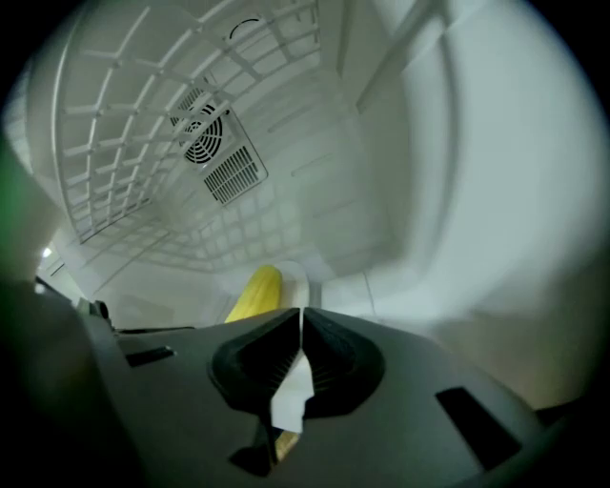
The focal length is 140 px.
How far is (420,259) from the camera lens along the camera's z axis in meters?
0.114

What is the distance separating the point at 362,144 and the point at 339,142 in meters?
0.025

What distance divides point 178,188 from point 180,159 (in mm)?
59

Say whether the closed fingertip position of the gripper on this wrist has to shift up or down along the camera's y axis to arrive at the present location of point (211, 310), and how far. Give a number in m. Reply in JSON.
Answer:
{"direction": "down", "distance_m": 0.084}

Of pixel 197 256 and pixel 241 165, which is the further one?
pixel 197 256

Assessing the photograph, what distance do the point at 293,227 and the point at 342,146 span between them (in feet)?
0.401

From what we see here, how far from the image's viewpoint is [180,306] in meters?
0.200

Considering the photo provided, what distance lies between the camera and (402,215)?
5.05 inches

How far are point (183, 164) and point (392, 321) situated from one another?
329 mm

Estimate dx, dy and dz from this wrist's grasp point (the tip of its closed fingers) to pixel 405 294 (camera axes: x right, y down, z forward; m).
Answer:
(0.107, 0.000, 0.014)

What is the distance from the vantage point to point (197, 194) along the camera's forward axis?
19.5 cm

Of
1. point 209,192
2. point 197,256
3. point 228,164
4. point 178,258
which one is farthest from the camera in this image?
point 197,256

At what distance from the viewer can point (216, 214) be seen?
0.212m

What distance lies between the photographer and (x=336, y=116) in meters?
0.121

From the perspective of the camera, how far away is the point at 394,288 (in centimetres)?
13.4

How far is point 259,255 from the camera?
9.57 inches

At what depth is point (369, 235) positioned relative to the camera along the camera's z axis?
0.607ft

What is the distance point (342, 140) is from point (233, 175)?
0.147 m

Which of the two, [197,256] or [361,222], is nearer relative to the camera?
[361,222]

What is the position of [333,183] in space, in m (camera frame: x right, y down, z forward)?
(0.034, -0.070, 0.163)

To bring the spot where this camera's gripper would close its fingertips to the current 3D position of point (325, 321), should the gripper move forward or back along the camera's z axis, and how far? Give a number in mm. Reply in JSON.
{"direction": "back", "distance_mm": 22}

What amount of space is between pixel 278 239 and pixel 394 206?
16.4cm

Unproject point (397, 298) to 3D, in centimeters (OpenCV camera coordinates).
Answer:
(9.3, 5.6, 12.3)

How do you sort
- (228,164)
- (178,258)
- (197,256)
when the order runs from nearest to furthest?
(228,164) < (178,258) < (197,256)

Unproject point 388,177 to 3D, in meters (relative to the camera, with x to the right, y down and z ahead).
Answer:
(0.086, -0.066, 0.129)

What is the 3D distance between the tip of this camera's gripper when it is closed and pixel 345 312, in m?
0.065

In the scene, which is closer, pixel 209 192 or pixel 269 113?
pixel 269 113
